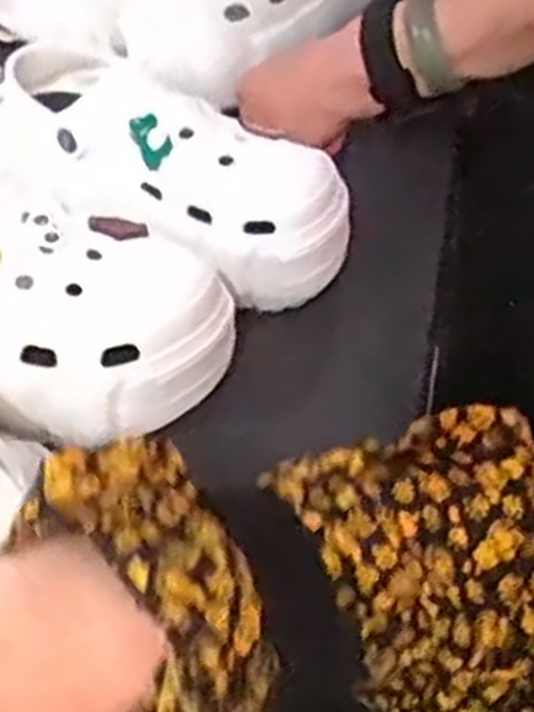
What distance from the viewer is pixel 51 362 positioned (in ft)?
1.646

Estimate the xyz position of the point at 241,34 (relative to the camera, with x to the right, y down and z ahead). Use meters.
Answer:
(-0.020, -0.245, 0.814)

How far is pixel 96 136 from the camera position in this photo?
615 millimetres

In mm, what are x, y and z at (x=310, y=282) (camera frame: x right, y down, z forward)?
(24, -41, 588)

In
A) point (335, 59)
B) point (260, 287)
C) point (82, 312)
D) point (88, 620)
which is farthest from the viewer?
point (335, 59)

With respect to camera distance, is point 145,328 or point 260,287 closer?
point 145,328

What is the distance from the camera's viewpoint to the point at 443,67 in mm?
665

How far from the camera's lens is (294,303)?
60.2cm

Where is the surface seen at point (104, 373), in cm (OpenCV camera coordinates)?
(-8.0, 0.9, 50.0)

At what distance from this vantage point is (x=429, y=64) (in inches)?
26.24

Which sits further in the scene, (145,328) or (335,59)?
(335,59)

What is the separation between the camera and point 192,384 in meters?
0.523

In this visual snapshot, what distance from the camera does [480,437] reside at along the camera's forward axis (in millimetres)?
315

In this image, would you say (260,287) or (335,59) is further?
(335,59)

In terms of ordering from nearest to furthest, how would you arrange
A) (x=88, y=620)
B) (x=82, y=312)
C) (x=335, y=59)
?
(x=88, y=620) < (x=82, y=312) < (x=335, y=59)

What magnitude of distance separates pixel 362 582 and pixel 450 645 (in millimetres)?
32

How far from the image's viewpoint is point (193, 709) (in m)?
0.231

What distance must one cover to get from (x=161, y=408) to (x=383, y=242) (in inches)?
15.13

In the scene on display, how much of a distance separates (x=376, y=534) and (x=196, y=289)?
0.274 metres

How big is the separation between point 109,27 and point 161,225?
0.857ft

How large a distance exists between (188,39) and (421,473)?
576 millimetres

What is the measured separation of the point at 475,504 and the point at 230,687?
9.8 cm

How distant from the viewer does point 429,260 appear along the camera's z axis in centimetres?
84.9
